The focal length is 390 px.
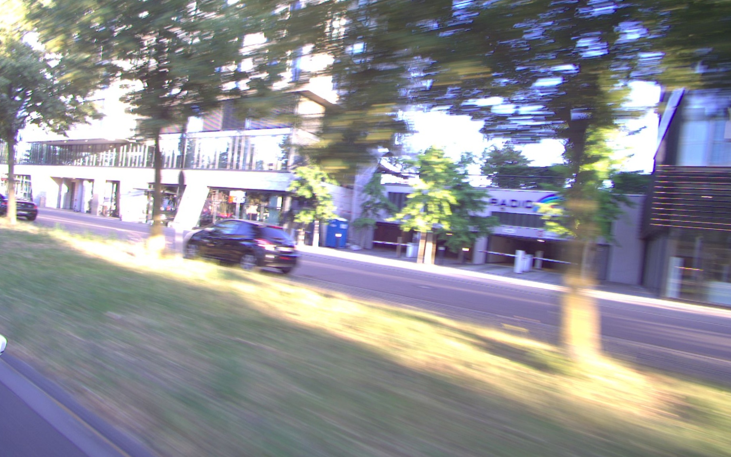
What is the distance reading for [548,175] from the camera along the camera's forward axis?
2905cm

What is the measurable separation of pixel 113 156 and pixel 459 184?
33485mm

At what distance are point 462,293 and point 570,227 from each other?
737cm

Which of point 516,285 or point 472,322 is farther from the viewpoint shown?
point 516,285

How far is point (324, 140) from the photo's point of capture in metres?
5.20

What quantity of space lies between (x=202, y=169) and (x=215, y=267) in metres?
22.8

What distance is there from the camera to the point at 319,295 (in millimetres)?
8095

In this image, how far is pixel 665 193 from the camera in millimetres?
14806

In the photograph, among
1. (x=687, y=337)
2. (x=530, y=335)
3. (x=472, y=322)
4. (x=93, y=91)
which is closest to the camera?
(x=530, y=335)

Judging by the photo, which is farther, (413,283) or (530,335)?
(413,283)

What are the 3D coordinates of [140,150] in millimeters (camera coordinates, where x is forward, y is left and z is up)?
(8358, 4726, 1577)

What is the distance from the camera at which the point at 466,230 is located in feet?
82.5

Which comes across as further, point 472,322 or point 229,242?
point 229,242

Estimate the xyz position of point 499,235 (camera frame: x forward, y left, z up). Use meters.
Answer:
(28.53, -9.89, -0.48)

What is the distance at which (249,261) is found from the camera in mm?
11006

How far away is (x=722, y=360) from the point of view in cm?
693

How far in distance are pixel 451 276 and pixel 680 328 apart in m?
8.11

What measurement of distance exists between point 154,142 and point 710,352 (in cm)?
1200

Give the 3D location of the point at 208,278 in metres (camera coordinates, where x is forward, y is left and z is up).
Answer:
(8.59, 3.42, -1.06)

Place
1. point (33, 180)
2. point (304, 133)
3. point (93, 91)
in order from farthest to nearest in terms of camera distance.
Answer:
point (33, 180), point (93, 91), point (304, 133)

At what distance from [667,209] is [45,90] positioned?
2583cm

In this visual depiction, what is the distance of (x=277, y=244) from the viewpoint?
36.9 ft

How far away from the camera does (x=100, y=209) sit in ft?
124
